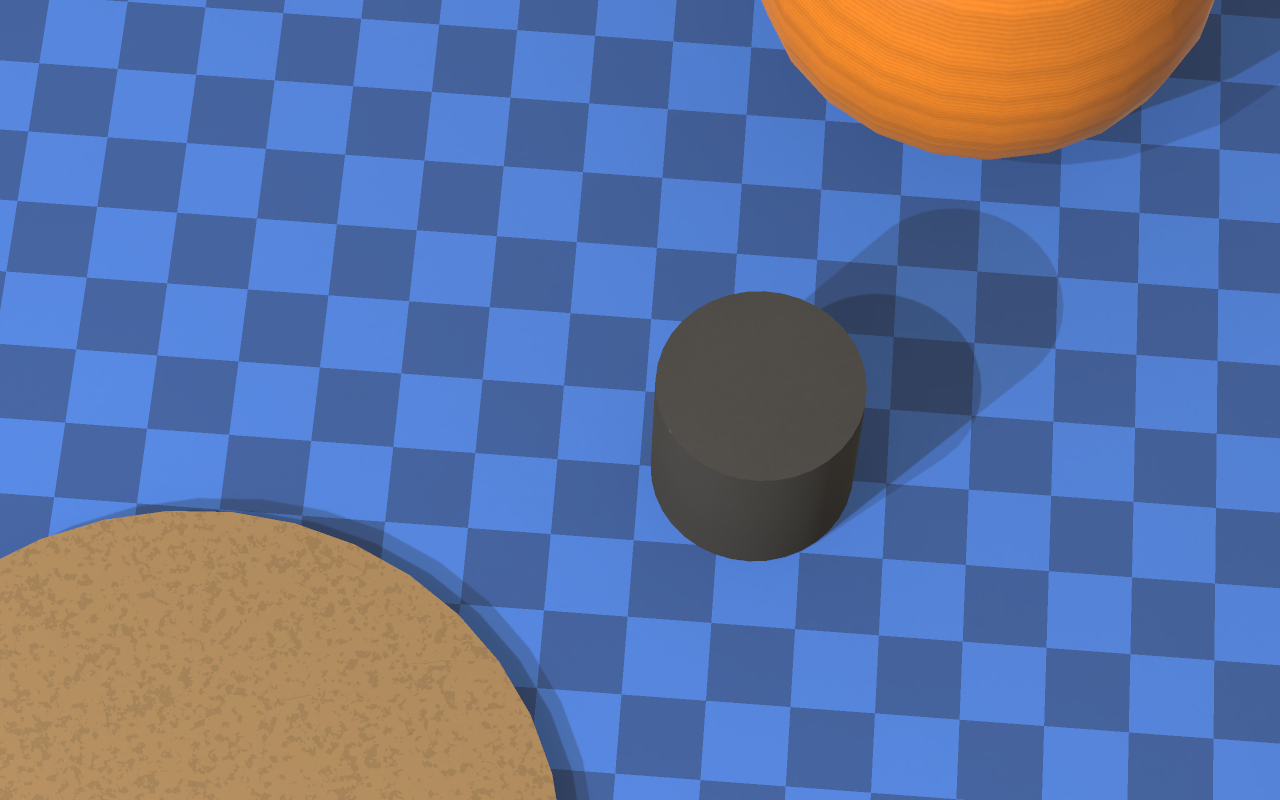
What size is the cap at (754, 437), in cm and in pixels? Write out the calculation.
Physical size: about 3.7 cm
Edge pixels: (739, 559), (772, 292)
Size in pixels = sqrt((772 - 739)^2 + (559 - 292)^2) = 269 px
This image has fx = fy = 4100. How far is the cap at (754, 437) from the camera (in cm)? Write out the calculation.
Depth = focal length * physical size / size in pixels = 4100 * 3.7 / 269 = 56.4 cm
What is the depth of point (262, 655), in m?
0.539
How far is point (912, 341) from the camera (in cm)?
56.6
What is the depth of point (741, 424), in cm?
53.1
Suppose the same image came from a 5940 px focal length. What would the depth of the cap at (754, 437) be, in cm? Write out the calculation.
Depth = focal length * physical size / size in pixels = 5940 * 3.7 / 269 = 81.7 cm
